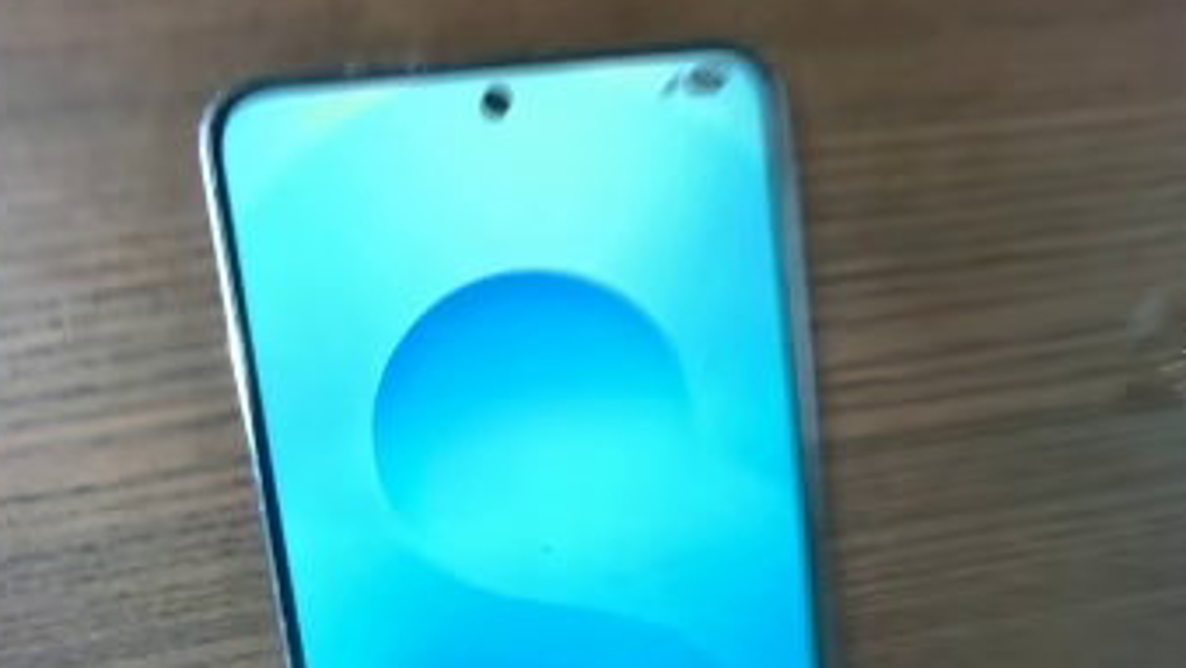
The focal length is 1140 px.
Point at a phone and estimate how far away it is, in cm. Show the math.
Position in the image: (512, 264)
Edges: (280, 607), (821, 562)
Span in pixels = √((821 - 280)² + (607 - 562)²) = 543 px
Real span ≈ 7.1 cm
Depth = focal length · real span / span in pixels = 1140 · 7.1 / 543 = 14.9 cm
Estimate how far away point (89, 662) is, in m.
0.150
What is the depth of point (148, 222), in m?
0.143
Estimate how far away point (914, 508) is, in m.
0.164
